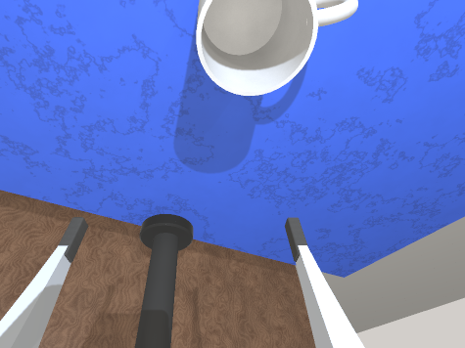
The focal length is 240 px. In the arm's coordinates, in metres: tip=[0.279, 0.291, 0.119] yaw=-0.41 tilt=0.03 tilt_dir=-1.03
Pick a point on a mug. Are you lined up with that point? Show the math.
Mug: at (261, 27)
Spot straight below the gripper: (195, 72)
Error right in the image ≈ 0.060 m
Error up in the image ≈ 0.042 m
Image right, in the arm's axes = (cos(yaw), sin(yaw)) = (cos(-0.41), sin(-0.41)) = (0.917, -0.399)
Image up, in the arm's axes = (-sin(yaw), cos(yaw)) = (0.399, 0.917)
Move = error right · image right + error up · image up = 0.060 · (0.917, -0.399) + 0.042 · (0.399, 0.917) = (0.072, 0.015) m
New position = tip + move = (0.279, 0.291) + (0.072, 0.015) = (0.351, 0.306) m
Length of the move = √(0.072² + 0.015²) = 0.074 m
Lined up (within 0.02 m)? 0.074 ≥ 0.02, so no
